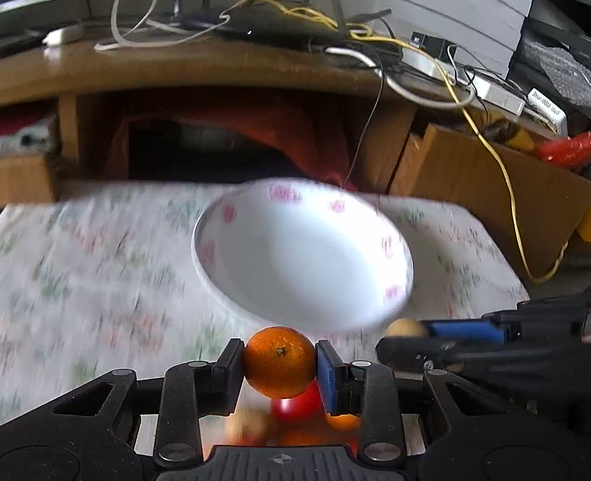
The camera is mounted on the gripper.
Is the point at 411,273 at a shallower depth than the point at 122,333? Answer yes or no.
no
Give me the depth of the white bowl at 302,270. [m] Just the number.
0.295
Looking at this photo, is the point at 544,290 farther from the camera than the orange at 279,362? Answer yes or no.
yes
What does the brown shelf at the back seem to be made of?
Wood
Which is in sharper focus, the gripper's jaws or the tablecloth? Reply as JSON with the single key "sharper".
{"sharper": "gripper's jaws"}
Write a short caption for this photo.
Robot gripper holding an orange fruit
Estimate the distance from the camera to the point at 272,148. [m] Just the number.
0.453
